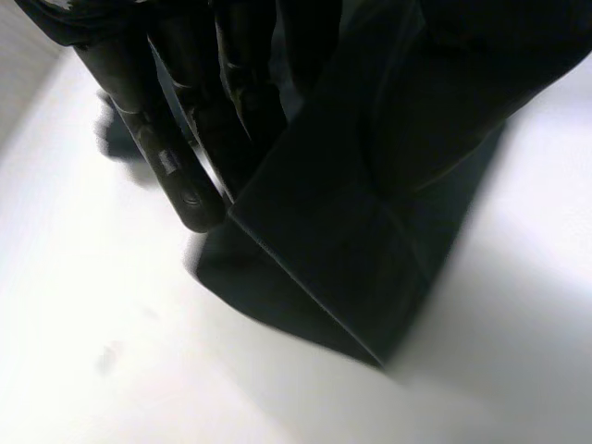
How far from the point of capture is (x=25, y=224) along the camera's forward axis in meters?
0.522

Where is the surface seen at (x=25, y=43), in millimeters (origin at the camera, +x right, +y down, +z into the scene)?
(-478, -320, 635)

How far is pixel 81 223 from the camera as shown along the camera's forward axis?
46.8 centimetres

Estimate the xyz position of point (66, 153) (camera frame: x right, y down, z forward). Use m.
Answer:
(-0.345, -0.108, 0.538)

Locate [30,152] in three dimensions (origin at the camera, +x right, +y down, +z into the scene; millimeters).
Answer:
(-433, -119, 584)

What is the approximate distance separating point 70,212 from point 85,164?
7.2cm

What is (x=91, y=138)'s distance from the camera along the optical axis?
520mm

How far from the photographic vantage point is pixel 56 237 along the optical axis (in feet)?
1.580

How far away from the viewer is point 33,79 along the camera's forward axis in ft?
2.155

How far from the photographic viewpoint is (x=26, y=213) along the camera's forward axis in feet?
1.742

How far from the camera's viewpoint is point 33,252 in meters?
0.492

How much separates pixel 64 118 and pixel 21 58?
0.184 m

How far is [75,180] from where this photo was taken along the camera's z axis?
50.4cm

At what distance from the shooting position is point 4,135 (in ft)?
2.101

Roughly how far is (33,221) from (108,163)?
15.1 centimetres

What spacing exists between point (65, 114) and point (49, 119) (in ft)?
0.135
